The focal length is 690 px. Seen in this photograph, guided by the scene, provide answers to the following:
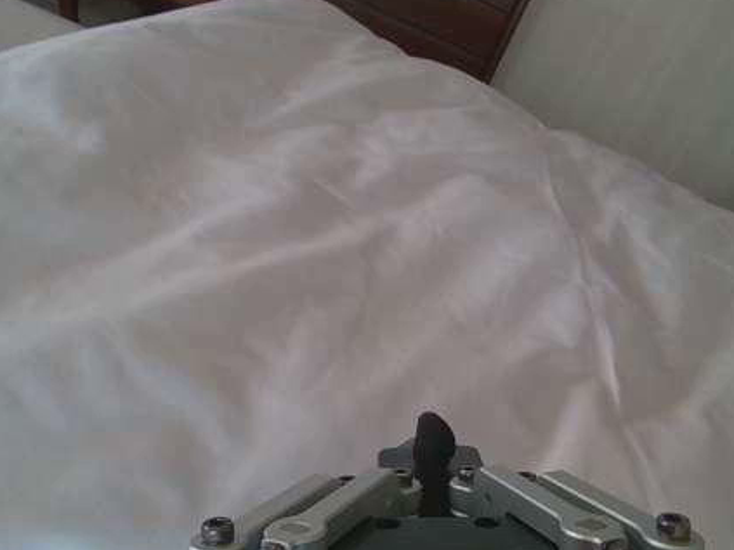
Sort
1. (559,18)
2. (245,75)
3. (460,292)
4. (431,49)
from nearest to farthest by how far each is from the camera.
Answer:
1. (460,292)
2. (245,75)
3. (431,49)
4. (559,18)

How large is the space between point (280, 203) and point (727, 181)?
327.3cm

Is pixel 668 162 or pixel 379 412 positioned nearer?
pixel 379 412

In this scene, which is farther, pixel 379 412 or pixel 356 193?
pixel 356 193

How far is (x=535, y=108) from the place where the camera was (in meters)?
3.162

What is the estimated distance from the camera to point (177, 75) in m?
0.600

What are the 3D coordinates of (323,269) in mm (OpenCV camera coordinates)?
(-27, -3, 427)

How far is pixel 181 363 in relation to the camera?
297 mm

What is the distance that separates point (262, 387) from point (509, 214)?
39.7 centimetres

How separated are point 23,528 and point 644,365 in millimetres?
426

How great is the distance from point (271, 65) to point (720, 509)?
0.615 m

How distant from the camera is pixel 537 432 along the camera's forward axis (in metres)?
0.368

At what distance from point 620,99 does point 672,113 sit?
25.0 centimetres

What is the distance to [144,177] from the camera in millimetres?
440

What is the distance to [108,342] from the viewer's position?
286 mm

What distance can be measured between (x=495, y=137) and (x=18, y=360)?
2.313ft

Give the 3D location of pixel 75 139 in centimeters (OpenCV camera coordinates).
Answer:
(-17.9, -8.3, 42.9)

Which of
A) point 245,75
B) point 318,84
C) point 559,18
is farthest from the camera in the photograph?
point 559,18

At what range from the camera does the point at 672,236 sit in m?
0.825

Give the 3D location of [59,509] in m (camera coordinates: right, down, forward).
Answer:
(-0.099, 0.076, 0.219)

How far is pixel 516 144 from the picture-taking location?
889 mm

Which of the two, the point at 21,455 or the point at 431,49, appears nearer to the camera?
the point at 21,455

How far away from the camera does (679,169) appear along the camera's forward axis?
3204mm
